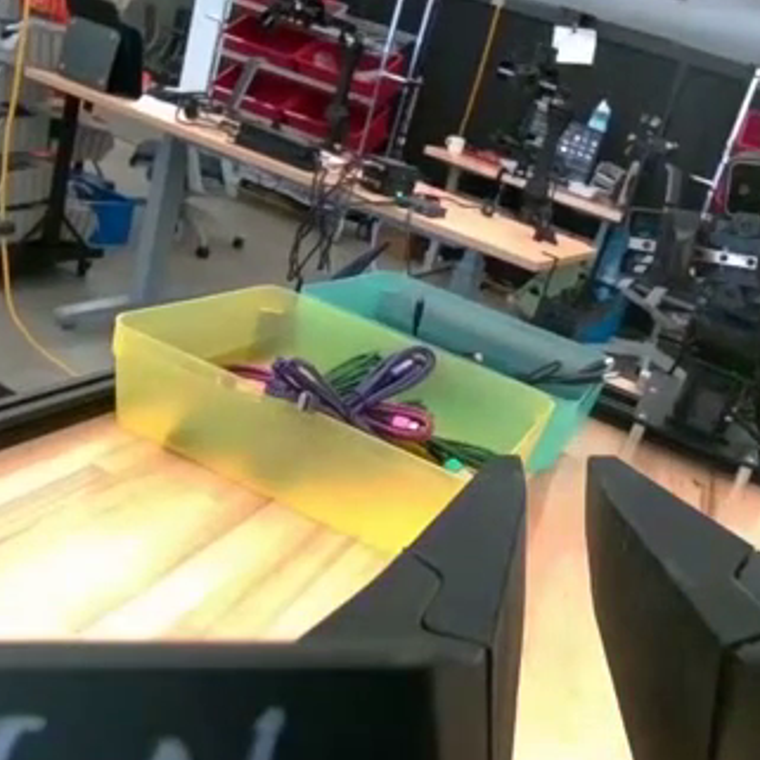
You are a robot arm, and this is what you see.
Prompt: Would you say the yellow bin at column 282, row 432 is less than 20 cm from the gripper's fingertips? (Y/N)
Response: N.

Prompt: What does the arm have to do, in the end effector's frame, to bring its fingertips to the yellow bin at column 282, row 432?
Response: 12.8 cm to the left / 13.0 cm down / 29.9 cm forward.

